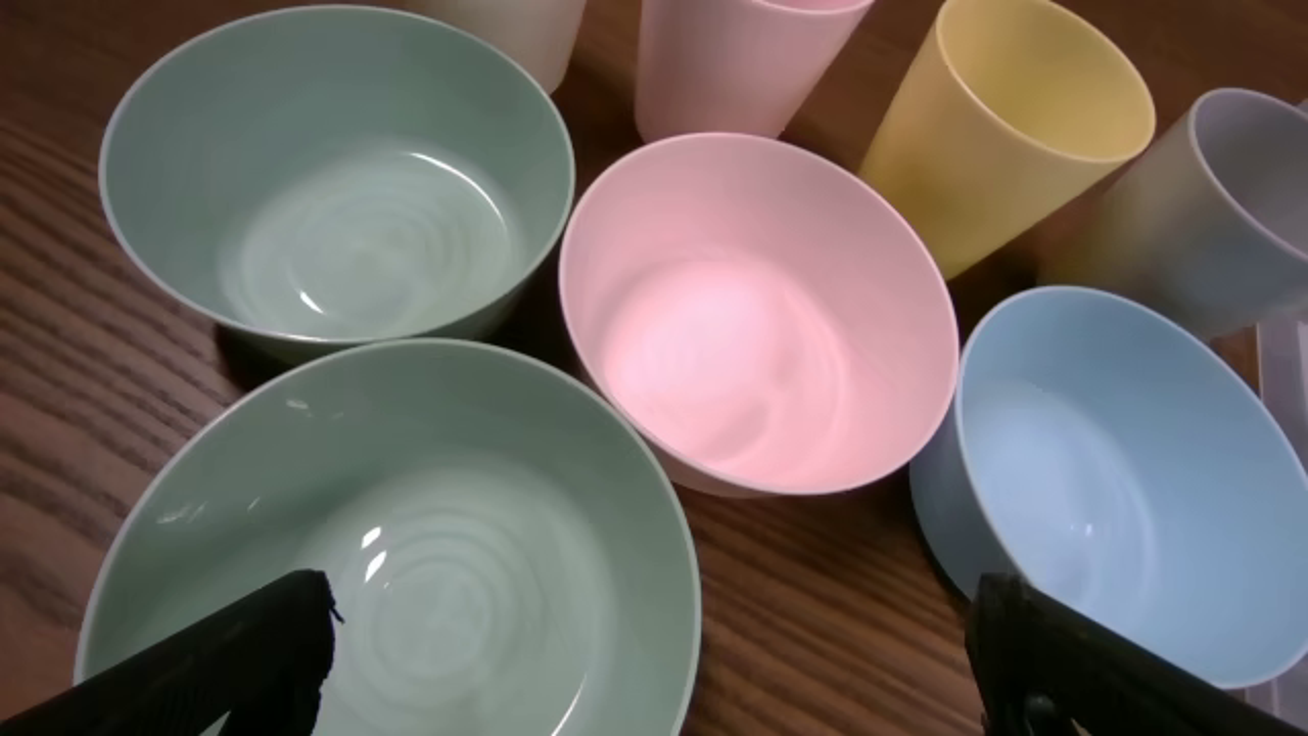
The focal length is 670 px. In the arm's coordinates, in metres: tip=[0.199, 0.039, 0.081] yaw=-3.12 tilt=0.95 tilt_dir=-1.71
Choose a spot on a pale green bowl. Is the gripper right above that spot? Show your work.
Pale green bowl: pixel (424, 469)
Going straight down, the gripper lands at: (575, 653)
Gap right in the picture ≈ -0.046 m
Gap up in the picture ≈ 0.048 m
Picture right, in the arm's axes = (cos(yaw), sin(yaw)) = (cos(-3.12), sin(-3.12)) = (-1.000, -0.022)
Picture up, in the arm's axes = (-sin(yaw), cos(yaw)) = (0.022, -1.000)
Move = gap right × picture right + gap up × picture up = -0.046 × (-1.000, -0.022) + 0.048 × (0.022, -1.000) = (0.047, -0.047) m
Goal = tip + move = (0.199, 0.039) + (0.047, -0.047) = (0.246, -0.008) m
Distance to move = √(0.047² + (-0.047)²) = 0.066 m
Lined up (within 0.02 m)? 0.066 ≥ 0.02, so no
